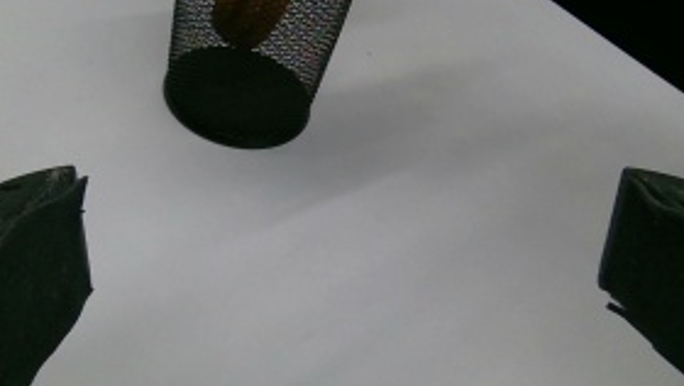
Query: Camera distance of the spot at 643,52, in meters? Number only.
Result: 0.636
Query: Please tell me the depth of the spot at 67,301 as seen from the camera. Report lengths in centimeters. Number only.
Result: 7.8
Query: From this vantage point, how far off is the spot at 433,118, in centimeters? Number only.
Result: 34.8
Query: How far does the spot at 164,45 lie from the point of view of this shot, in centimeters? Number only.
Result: 31.0
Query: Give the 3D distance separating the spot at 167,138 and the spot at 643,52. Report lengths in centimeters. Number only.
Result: 59.4
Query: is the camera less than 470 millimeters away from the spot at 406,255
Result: yes
